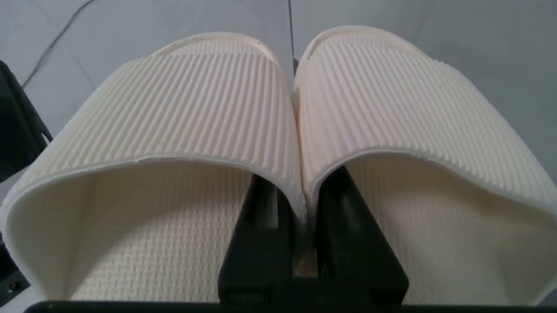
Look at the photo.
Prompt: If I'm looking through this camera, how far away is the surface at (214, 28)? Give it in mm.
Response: 877mm

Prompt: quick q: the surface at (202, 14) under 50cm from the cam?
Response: No

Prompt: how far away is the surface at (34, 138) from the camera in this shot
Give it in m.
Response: 0.337m

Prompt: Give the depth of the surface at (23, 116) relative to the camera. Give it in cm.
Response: 33.6cm

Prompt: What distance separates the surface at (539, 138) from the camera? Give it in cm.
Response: 29.0cm

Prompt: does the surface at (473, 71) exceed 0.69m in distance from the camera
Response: No

